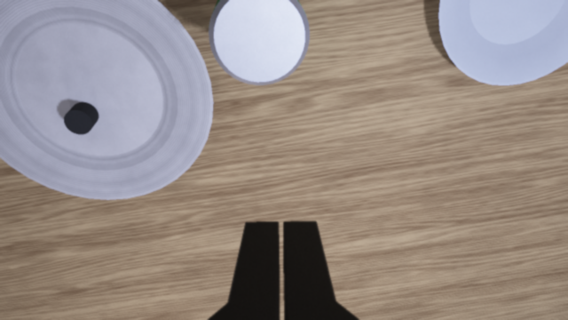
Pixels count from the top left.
(1) So how far away from us is the cap at (81, 118) in this picture (millimeters)?
Solution: About 404 mm
(2) Which is nearer to the camera, would you say: point (527, 300) or the can at (259, 38)?
Solution: The can at (259, 38)
(3) How far does the camera sit from the plate at (108, 74) (millimeters)?
Solution: About 405 mm
(4) How far off is point (327, 64) from whoever took this picture (millimeters)?
Solution: About 421 mm
